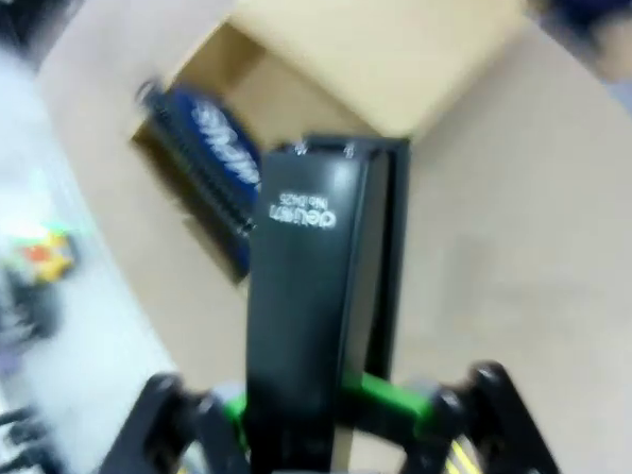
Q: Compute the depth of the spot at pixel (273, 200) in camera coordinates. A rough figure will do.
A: About 9 centimetres.
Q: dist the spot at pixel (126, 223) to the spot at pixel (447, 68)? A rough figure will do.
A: Looks like 43 centimetres.
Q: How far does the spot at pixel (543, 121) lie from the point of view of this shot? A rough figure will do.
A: Close to 33 centimetres.
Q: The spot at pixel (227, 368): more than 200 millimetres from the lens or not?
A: yes
